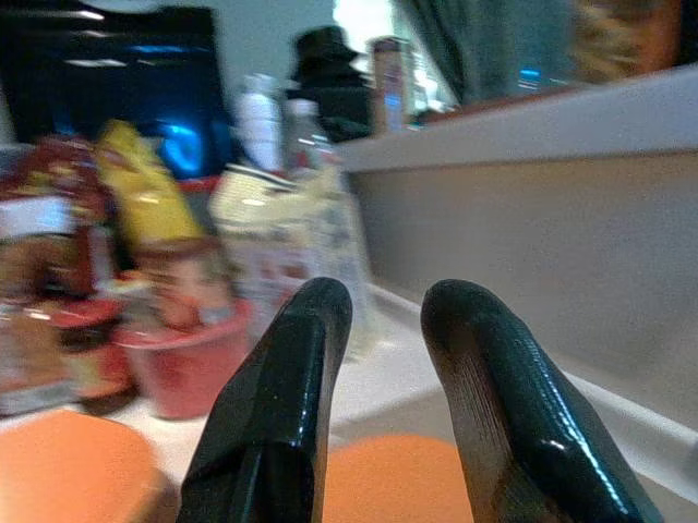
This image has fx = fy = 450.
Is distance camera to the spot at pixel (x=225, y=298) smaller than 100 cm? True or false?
true

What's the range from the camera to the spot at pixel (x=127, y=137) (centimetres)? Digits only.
47.4

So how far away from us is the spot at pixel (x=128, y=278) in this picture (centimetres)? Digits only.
50.3

